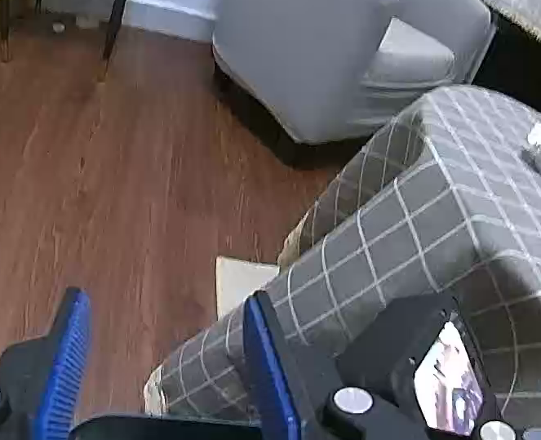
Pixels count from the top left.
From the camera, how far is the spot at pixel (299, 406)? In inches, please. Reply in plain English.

The range from the camera to the spot at pixel (299, 406) is 3.3 inches.

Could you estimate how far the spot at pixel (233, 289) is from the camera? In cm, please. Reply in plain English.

From the viewpoint of this photo, the spot at pixel (233, 289) is 91.4 centimetres away.

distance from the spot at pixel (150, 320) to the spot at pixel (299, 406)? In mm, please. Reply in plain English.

The actual distance between the spot at pixel (150, 320) and the spot at pixel (299, 406) is close to 753 millimetres.

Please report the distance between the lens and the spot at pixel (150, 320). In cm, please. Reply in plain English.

The estimated depth of the spot at pixel (150, 320) from the camera is 79.8 centimetres.

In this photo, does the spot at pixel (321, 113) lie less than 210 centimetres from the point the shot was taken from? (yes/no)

Yes.

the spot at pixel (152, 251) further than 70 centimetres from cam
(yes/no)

Yes.

